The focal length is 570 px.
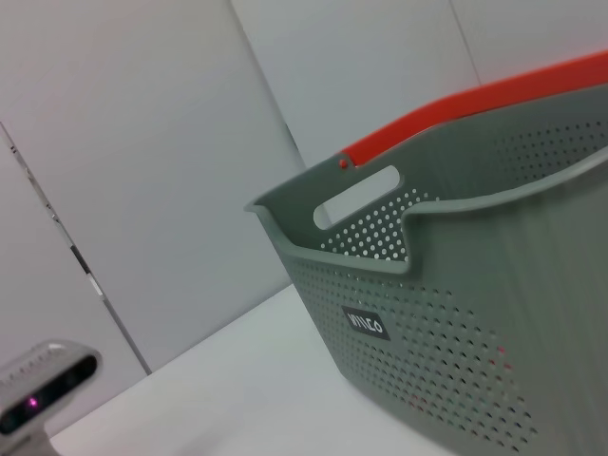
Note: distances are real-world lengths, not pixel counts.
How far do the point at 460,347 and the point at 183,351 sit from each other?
0.638 meters

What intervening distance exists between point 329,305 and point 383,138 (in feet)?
0.747

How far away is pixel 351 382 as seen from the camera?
0.538m

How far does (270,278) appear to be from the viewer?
94.0 cm

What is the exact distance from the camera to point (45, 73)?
30.92 inches

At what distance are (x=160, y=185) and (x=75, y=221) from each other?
0.127 metres

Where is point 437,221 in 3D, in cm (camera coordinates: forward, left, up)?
(27.1, -6.0, 0.4)

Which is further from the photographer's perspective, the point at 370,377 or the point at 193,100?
the point at 193,100

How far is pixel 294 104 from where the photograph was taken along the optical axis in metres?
0.881

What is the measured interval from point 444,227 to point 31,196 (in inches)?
26.87

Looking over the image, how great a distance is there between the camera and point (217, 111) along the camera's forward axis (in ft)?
2.904

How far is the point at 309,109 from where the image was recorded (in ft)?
2.816

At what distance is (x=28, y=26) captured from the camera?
0.773m

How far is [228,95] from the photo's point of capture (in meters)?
0.891

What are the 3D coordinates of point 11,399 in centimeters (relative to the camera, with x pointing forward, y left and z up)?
(39.9, 20.5, -11.7)

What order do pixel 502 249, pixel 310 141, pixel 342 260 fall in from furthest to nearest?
pixel 310 141 > pixel 342 260 > pixel 502 249

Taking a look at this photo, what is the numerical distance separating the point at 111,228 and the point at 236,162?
0.210 m

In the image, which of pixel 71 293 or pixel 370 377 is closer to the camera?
pixel 370 377

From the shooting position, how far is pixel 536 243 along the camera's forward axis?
247 mm

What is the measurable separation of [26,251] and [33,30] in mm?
296

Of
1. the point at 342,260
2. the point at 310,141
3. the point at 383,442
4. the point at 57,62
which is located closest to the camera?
the point at 342,260

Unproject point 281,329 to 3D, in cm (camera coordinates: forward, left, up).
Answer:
(78.7, 3.9, -13.6)

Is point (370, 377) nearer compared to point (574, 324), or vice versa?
point (574, 324)
